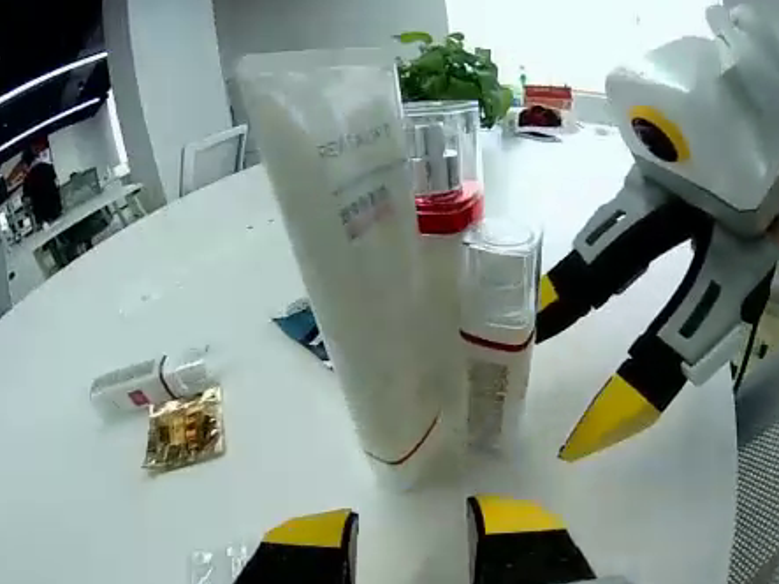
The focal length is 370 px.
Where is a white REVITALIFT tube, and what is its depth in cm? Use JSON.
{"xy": [324, 106], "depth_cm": 7.9}
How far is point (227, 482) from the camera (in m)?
0.187
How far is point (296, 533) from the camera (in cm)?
8.3
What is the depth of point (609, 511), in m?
0.154
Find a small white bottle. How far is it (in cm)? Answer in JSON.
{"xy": [500, 247], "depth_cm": 12.4}
